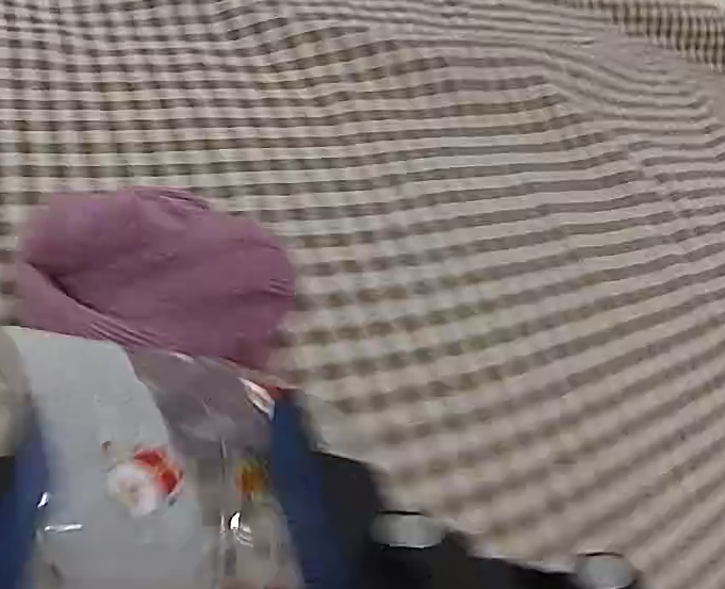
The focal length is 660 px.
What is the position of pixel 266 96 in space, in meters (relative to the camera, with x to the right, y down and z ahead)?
(-0.043, -0.094, 0.301)

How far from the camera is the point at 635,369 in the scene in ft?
0.937

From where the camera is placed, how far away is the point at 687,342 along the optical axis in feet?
1.029

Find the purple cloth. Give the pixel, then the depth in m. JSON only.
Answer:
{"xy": [159, 268], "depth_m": 0.179}

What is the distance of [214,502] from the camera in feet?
0.347

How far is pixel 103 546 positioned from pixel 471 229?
0.234 m

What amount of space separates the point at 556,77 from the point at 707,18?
0.328 metres

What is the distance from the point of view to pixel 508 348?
10.34 inches

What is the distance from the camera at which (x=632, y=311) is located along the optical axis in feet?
1.011

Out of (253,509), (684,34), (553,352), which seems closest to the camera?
(253,509)

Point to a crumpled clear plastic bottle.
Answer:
(137, 487)

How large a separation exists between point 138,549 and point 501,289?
0.701 ft

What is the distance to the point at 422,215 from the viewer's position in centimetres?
29.0

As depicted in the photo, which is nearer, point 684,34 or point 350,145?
point 350,145

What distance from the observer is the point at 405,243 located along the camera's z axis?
0.903 ft

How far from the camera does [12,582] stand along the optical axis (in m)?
0.073

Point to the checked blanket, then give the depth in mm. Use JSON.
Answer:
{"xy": [542, 284], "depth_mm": 293}

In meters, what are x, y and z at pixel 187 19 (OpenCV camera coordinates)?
(-0.088, -0.148, 0.321)

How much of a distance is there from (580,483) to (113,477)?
7.64 inches
